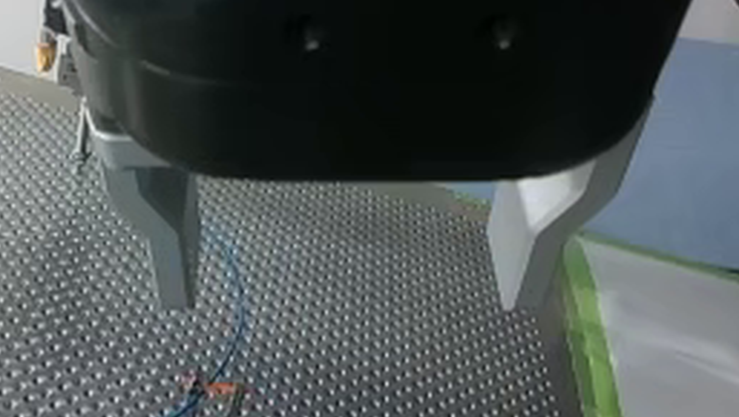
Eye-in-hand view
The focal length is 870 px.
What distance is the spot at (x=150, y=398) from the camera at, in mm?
670 mm.
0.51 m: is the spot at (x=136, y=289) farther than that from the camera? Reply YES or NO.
YES.
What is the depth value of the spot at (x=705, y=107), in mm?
1334 mm.
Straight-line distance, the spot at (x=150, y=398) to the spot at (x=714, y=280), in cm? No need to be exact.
76 cm.
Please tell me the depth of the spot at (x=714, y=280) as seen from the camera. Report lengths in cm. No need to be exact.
114 cm.
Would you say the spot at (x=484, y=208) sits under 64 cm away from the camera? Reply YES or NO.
NO.
